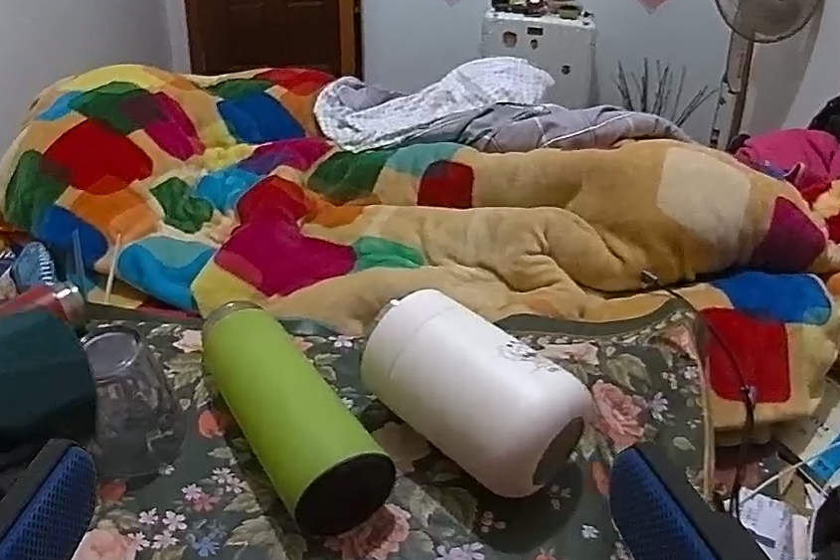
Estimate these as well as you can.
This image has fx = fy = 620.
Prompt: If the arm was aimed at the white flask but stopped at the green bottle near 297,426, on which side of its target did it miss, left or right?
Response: Left.

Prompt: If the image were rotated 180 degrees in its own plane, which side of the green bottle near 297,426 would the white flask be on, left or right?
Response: Left.

